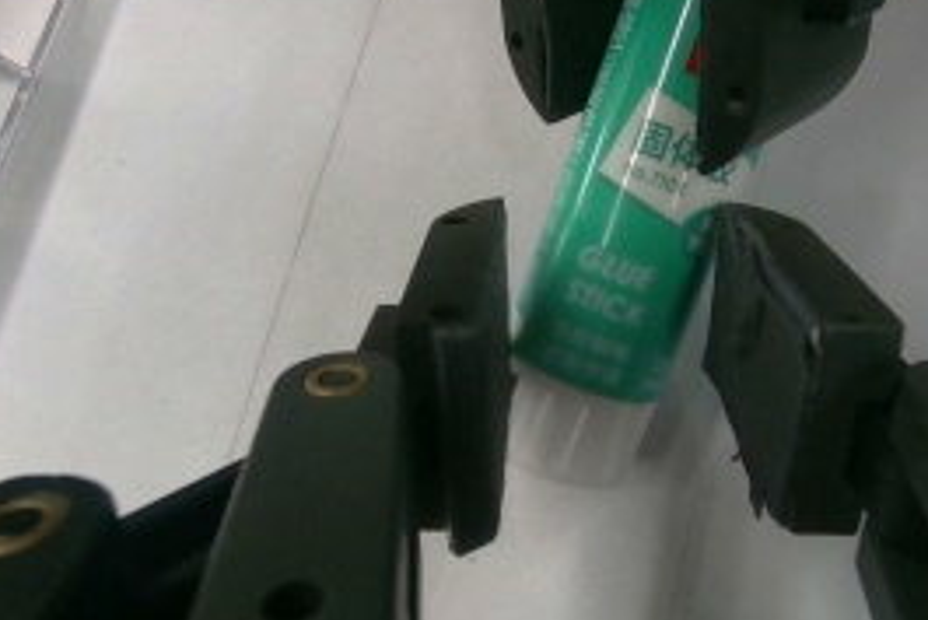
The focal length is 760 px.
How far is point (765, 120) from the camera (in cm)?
8.7
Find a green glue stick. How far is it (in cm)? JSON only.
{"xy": [618, 264], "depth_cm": 10.0}
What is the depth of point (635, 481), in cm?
12.6
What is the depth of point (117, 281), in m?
0.17
